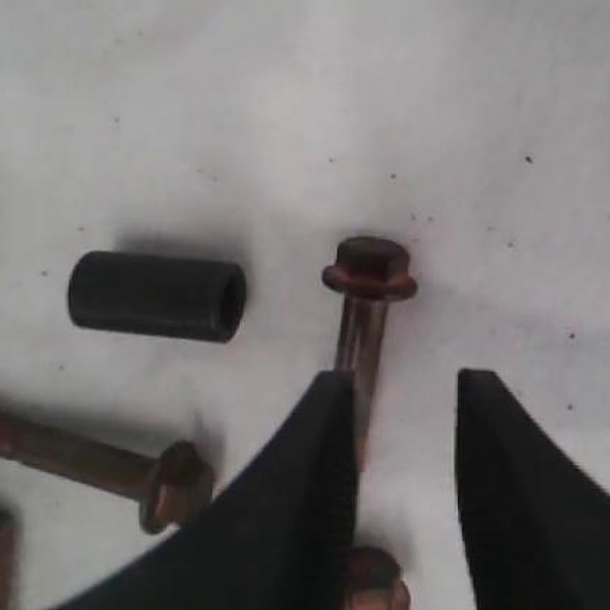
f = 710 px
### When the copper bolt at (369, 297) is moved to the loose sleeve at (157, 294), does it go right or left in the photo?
left

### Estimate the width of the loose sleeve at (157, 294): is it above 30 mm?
no

